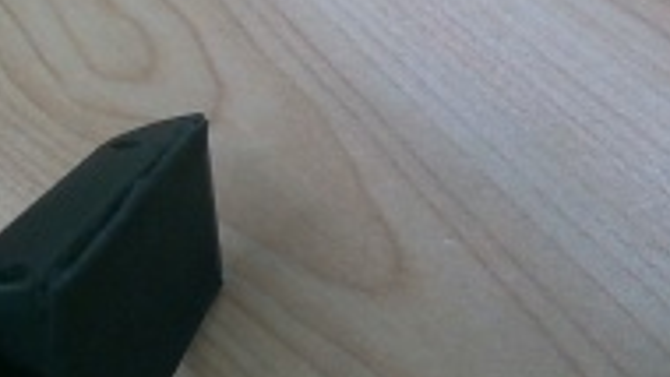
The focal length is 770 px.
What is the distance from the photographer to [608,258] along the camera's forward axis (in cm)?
10.0

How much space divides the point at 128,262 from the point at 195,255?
14 millimetres

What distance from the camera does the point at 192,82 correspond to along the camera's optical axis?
119 mm

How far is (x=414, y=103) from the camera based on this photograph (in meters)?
0.113

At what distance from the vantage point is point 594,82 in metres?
0.110

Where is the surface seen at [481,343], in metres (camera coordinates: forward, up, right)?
(0.099, -0.020, 0.019)

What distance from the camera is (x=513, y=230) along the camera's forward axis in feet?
0.339

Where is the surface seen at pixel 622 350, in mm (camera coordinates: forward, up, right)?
(95, -21, 36)

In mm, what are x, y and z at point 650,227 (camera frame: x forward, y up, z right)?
(101, -6, 43)

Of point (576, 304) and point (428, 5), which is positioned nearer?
point (576, 304)

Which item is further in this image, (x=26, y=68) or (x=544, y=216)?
(x=26, y=68)

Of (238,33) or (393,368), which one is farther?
(238,33)

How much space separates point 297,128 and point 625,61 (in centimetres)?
5.0

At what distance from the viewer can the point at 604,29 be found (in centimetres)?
11.3

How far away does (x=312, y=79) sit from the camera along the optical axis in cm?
11.7

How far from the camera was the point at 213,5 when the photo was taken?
0.124 m

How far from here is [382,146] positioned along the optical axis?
0.111 m

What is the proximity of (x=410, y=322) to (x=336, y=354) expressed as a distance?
1.0 cm

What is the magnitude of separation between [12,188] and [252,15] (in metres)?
0.042

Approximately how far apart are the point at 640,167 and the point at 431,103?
31 millimetres

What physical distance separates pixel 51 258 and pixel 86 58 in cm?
6.7
